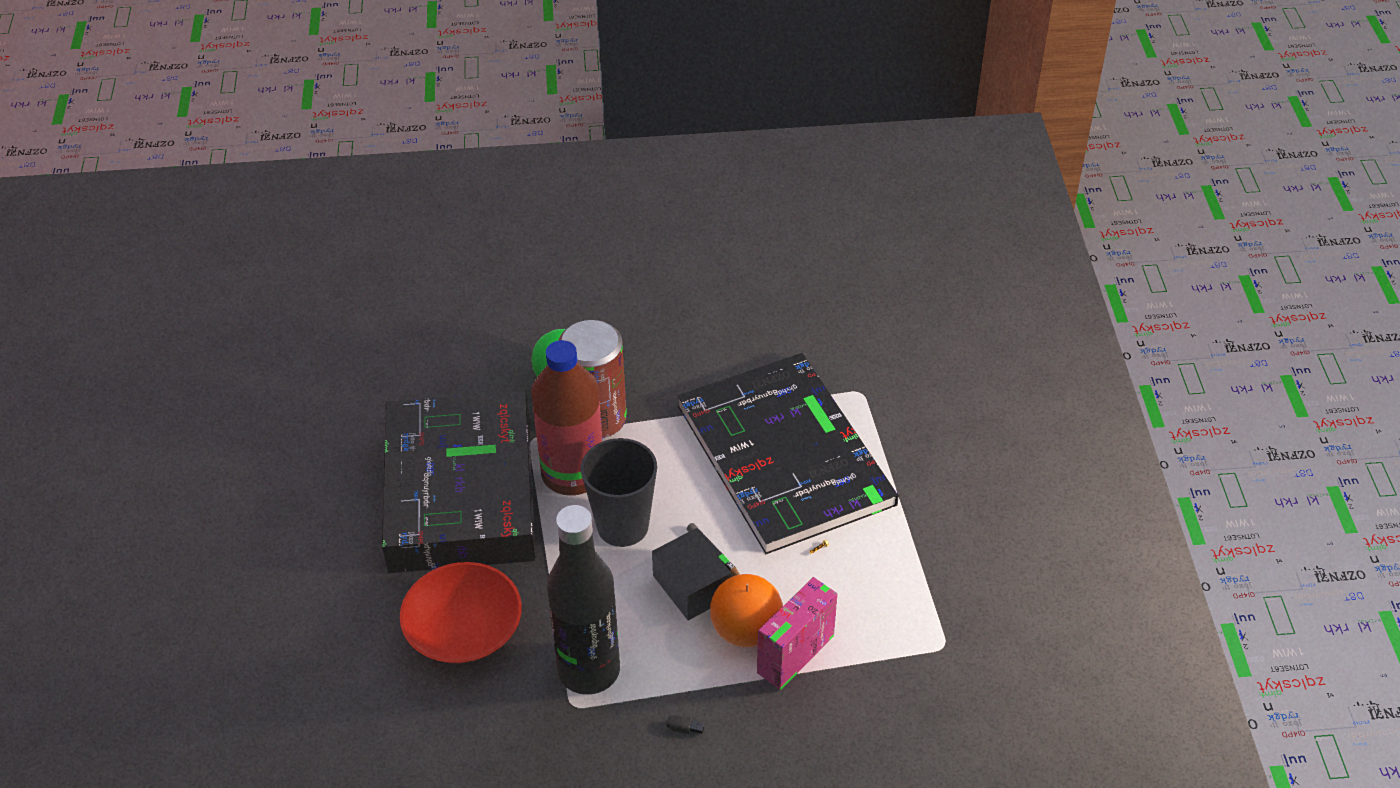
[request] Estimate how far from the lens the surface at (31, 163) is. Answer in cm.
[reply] 354 cm
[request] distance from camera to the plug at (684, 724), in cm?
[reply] 163 cm
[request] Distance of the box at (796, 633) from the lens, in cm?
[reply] 162 cm
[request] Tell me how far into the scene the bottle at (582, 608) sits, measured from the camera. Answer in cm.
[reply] 156 cm
